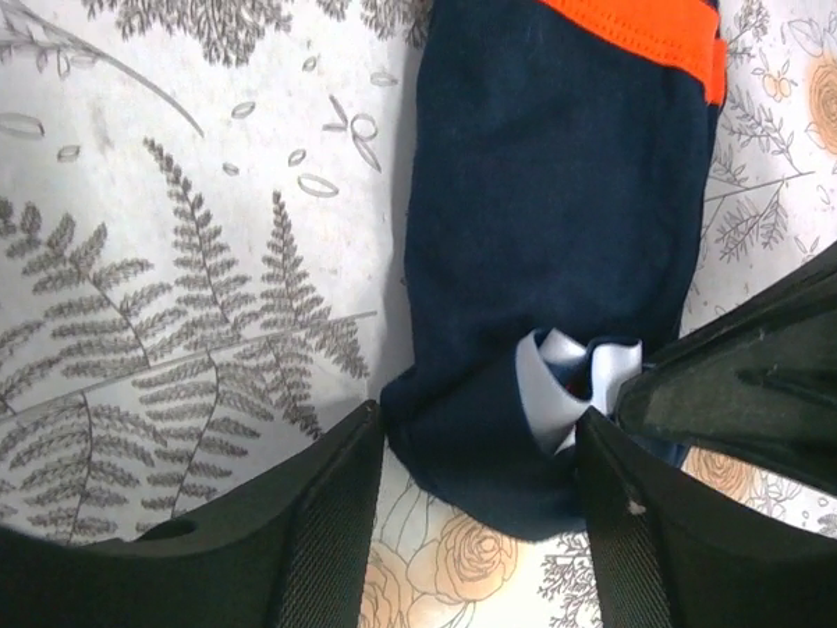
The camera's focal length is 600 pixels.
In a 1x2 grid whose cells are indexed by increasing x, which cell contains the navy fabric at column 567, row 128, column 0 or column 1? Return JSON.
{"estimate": "column 1"}

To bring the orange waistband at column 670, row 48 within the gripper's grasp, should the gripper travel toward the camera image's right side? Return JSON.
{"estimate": "yes"}

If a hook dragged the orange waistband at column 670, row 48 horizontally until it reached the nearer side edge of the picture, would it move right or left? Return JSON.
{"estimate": "right"}

